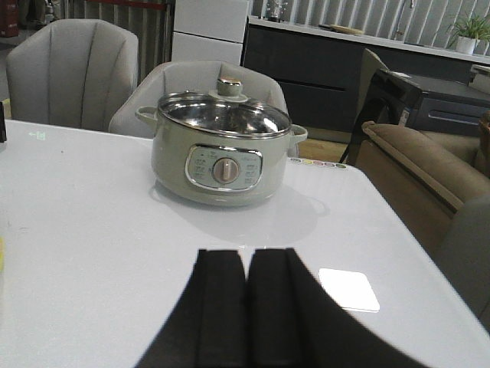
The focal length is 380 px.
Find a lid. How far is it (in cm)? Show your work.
Pixel: (249, 119)
Opposite edges: (158, 108), (290, 122)
Apparent span = sqrt((290 - 158)^2 + (122 - 108)^2) = 133 px
True span ≈ 22.8 cm
Depth = focal length * true span / apparent span = 380 * 22.8 / 133 = 65.1 cm
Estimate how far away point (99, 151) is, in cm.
77.8
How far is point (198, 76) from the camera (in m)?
1.017
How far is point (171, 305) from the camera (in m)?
0.428
